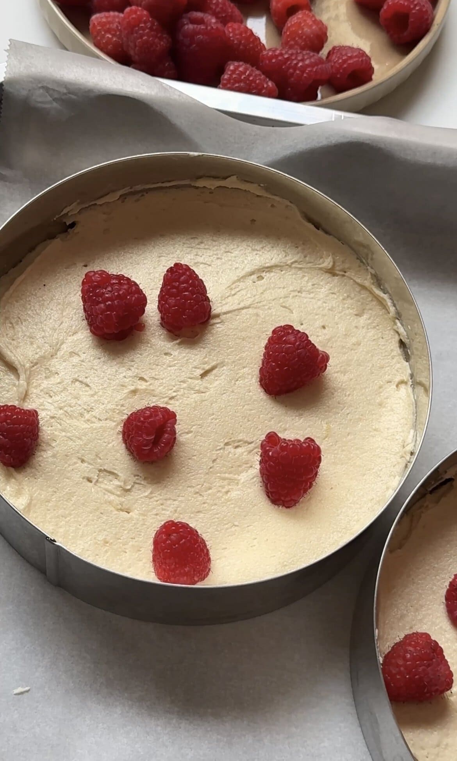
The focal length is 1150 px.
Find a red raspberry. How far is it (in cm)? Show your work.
Position in the image: (289, 468)
Edge pixels: (284, 507), (291, 438)
Size in the image = √((291 - 284)² + (507 - 438)²) = 69 px
Physical size ≈ 2.3 cm
Distance = focal length × physical size / size in the image = 1150 × 2.3 / 69 = 38.3 cm
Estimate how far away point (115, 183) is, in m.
0.428
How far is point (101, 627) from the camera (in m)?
0.386
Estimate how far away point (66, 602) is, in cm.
38.8
